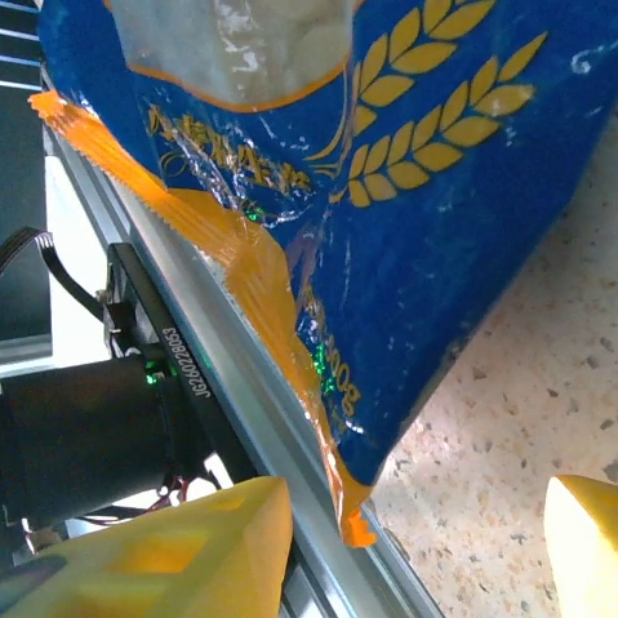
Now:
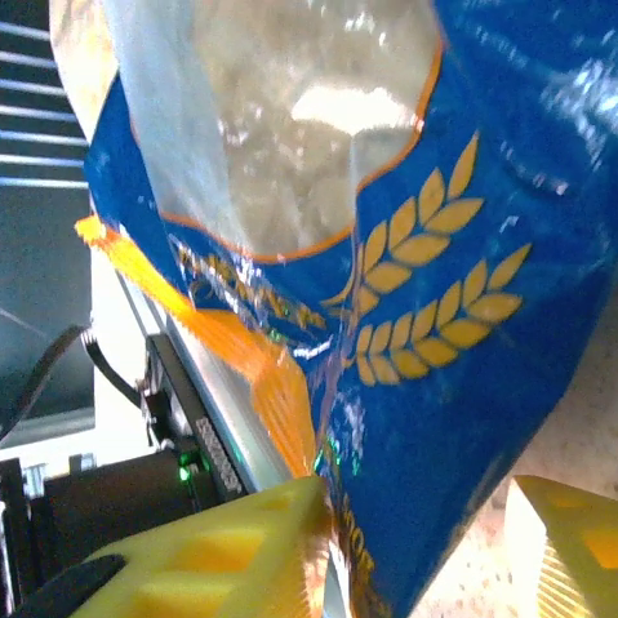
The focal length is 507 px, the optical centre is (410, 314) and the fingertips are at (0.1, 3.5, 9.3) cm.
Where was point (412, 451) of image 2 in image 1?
[406, 270]
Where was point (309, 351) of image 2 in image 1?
[289, 217]
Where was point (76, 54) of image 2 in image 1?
out of view
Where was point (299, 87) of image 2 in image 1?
out of view
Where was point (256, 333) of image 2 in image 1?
[231, 211]
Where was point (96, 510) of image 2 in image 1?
[57, 408]
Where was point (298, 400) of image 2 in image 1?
[276, 277]
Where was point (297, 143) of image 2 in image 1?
out of view
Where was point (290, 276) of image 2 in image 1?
[275, 127]
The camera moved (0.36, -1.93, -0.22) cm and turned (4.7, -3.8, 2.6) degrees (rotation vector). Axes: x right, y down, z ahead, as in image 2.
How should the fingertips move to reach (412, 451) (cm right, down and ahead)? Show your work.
Same point in image 1: (406, 270)
Lens distortion: small
With the camera's turn undone = (406, 270) rotated by (-4.7, 3.8, -2.6) degrees = (439, 311)
Shift in y = 311 - 451 = -140 px
Pixels from centre = 311 - 314 = -3 px
Depth = (focal length × move down - pixels from centre × move ahead) / shift = (507 × (-1.93) - (-3) × (-0.22)) / (-140) = (-978.51 - 0.66) / (-140) = -979.17 / (-140) = 7.0 cm
Right of the camera = (x - centre x) × depth / focal length = (412 - 410) × 7.0 / 507 = 0.0 cm
Down from the camera = (y - centre y) × depth / focal length = (451 - 314) × 7.0 / 507 = 1.9 cm
From the fingertips = (right, down, depth) - fingertips = (0.0, 1.9, 7.0) - (0.1, 3.5, 9.3) = (-0.1, -1.6, -2.3) cm
Would closing now pinch that exact spot? no
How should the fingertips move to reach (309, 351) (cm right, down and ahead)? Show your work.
Same point in image 1: (289, 217)
Lens distortion: small
With the camera's turn undone = (289, 217) rotated by (-4.7, 3.8, -2.6) degrees = (322, 265)
Shift in y = 265 - 351 = -86 px
Pixels from centre = 265 - 314 = -49 px
Depth = (focal length × move down - pixels from centre × move ahead) / shift = (507 × (-1.93) - (-49) × (-0.22)) / (-86) = (-978.51 - 10.78) / (-86) = -989.29 / (-86) = 11.5 cm
Right of the camera = (x - centre x) × depth / focal length = (309 - 410) × 11.5 / 507 = -2.3 cm
Down from the camera = (y - centre y) × depth / focal length = (351 - 314) × 11.5 / 507 = 0.8 cm
From the fingertips = (right, down, depth) - fingertips = (-2.3, 0.8, 11.5) - (0.1, 3.5, 9.3) = (-2.4, -2.7, 2.2) cm
Would closing now pinch that exact spot? no
